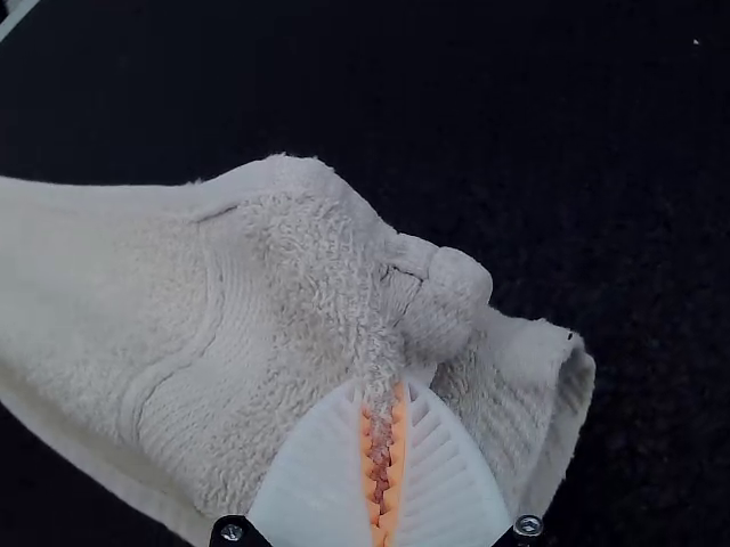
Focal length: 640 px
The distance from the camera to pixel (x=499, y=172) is 20 cm.
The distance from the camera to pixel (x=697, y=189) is 17 cm.
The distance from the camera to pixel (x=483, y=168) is 20 cm.
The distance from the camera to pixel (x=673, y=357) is 15 cm.
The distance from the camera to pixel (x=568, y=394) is 14 cm.
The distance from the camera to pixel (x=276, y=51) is 29 cm.
